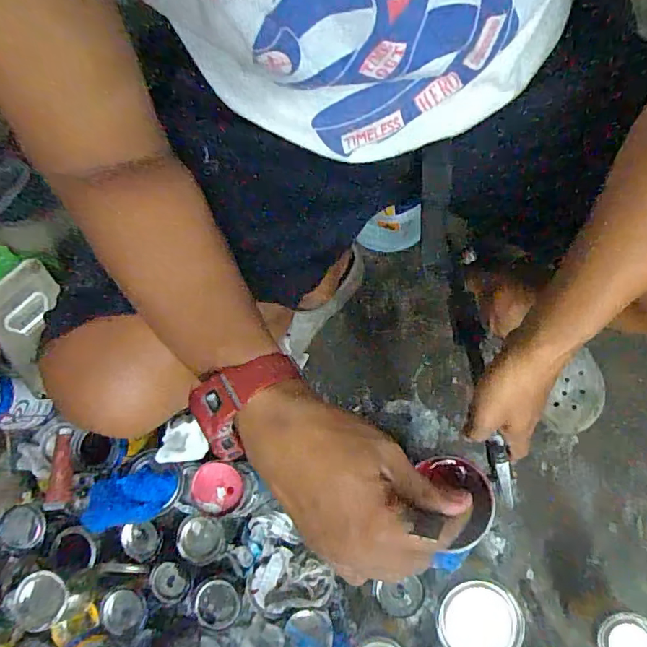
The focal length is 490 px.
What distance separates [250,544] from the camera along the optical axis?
0.741 metres

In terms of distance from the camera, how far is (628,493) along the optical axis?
0.704 metres

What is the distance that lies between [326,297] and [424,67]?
48.7 cm

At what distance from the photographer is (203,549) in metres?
0.725

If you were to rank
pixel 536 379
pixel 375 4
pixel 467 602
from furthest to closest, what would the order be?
1. pixel 467 602
2. pixel 536 379
3. pixel 375 4

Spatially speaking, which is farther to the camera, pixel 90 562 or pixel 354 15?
pixel 90 562

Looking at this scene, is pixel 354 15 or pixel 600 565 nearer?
pixel 354 15

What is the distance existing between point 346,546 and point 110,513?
553mm

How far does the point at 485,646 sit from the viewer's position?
57.7 centimetres

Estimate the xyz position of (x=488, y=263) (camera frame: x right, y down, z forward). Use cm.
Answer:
(20.6, -7.2, 60.1)

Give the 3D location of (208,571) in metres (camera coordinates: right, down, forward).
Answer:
(-0.167, 0.366, 0.713)

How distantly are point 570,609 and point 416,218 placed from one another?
2.033 ft

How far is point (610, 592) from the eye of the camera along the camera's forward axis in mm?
673

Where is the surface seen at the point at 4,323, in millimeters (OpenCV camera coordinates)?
(-397, 3, 640)

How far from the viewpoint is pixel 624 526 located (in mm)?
696

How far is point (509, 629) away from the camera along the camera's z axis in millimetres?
572

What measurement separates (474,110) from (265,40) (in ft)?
0.586

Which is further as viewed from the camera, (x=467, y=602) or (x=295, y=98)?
(x=467, y=602)

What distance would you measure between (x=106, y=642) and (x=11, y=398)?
15.10 inches

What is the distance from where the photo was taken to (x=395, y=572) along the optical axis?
0.988 feet

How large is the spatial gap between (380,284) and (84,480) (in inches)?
21.68

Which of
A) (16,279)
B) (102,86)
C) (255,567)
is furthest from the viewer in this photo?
(255,567)

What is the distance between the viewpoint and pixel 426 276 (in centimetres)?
82.1
